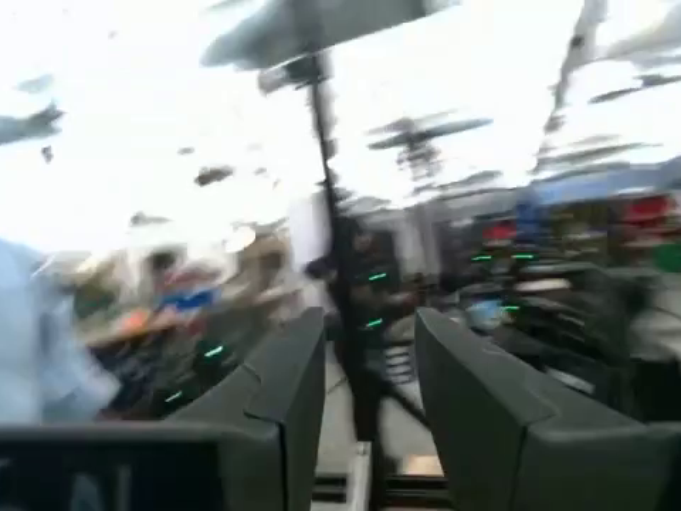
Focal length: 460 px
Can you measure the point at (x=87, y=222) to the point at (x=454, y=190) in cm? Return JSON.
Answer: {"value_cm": 288}
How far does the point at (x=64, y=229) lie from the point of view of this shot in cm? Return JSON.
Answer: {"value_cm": 344}
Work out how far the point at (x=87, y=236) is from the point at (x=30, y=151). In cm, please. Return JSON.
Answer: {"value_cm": 77}
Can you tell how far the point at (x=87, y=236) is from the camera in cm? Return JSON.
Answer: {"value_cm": 346}
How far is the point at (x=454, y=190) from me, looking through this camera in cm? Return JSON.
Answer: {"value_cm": 367}
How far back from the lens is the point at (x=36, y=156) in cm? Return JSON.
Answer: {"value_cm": 342}
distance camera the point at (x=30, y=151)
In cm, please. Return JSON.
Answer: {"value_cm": 341}
